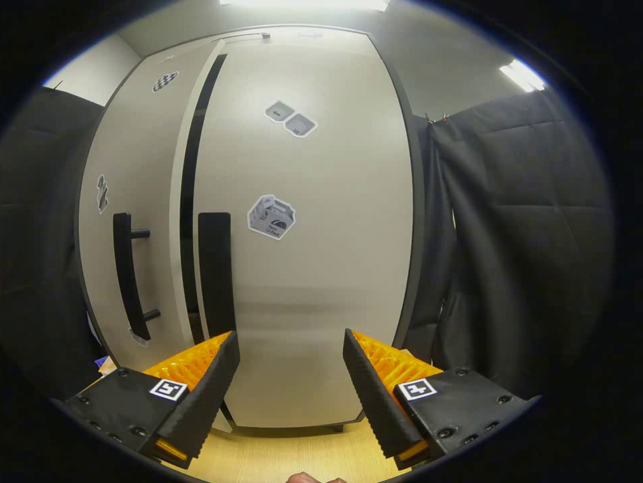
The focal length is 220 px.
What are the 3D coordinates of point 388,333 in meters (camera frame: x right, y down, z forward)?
(0.090, 0.133, 0.245)

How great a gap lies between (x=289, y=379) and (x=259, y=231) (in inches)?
8.55

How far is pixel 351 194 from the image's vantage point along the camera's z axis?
21.7cm

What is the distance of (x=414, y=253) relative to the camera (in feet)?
0.783

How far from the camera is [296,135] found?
197 mm

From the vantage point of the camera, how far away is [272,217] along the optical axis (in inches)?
7.81

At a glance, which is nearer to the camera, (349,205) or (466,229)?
(349,205)

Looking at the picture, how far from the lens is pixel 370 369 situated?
91 mm

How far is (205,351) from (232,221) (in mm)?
133

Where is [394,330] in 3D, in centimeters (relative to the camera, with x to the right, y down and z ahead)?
(10.0, 12.9, 24.7)

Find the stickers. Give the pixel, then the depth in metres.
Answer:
(271,217), 0.198 metres

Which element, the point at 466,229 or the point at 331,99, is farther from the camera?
the point at 466,229

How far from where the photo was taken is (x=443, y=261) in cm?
86.2

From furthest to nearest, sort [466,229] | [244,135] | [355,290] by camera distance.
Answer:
[466,229], [355,290], [244,135]

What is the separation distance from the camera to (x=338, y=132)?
8.19 inches

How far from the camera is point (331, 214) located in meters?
0.214

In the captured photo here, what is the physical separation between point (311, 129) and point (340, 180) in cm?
7.1

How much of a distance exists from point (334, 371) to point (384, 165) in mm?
296
